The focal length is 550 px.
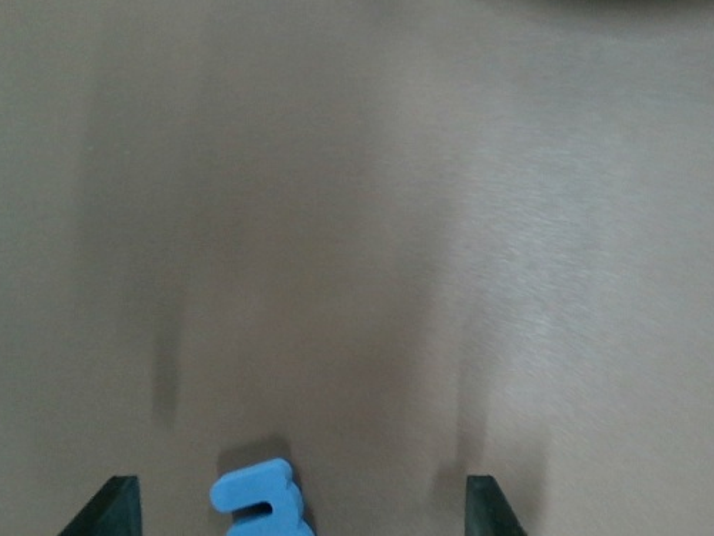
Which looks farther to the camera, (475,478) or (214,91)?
(214,91)

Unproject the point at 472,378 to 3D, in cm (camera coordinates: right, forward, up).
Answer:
(3.3, 15.9, -3.2)

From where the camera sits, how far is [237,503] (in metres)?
0.158

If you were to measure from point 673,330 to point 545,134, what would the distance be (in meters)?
0.065

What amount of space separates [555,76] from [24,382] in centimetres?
18.5

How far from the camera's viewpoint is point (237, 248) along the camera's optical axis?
165 mm

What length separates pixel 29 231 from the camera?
17.0 centimetres

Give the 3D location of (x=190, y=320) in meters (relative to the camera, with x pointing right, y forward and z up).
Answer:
(-0.051, 0.166, -0.016)

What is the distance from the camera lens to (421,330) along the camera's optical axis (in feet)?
0.526

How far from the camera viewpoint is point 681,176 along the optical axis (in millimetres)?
155

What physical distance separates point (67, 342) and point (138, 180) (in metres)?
0.056

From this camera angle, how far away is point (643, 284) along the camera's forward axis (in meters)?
0.156

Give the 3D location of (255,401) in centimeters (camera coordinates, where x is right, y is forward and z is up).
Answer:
(-3.0, 16.4, -4.0)

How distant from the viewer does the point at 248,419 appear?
6.46 inches

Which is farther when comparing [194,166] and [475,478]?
[194,166]

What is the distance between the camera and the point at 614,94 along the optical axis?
0.512ft

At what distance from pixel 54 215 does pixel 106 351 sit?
45 mm

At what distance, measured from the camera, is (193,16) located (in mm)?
167

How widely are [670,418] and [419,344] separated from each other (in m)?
0.072

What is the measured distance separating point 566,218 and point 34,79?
16.7 centimetres
